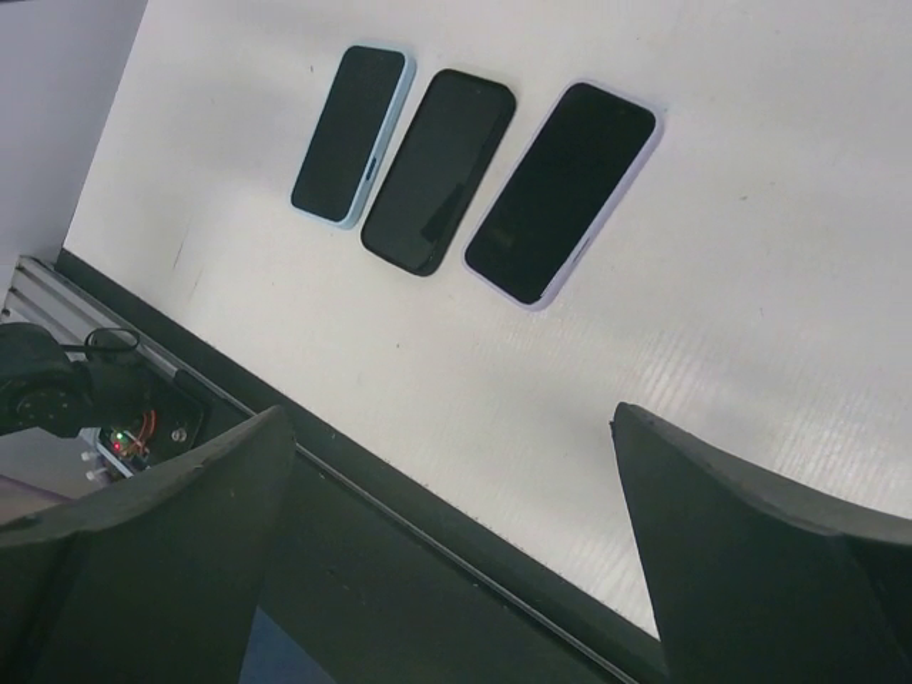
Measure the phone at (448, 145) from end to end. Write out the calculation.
Actual size ≈ 14.9 cm
Edge pixels: (391, 263), (481, 79)
Size in the image = sqrt((481 - 391)^2 + (263 - 79)^2) = 205 px
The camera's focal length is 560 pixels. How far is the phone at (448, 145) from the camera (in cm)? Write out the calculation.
Depth = focal length * actual size / size in the image = 560 * 14.9 / 205 = 40.7 cm
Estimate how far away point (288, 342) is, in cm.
47.8
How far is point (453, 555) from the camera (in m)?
0.390
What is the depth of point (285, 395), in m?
0.473
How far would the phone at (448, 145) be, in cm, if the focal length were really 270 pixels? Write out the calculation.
Depth = focal length * actual size / size in the image = 270 * 14.9 / 205 = 19.6 cm
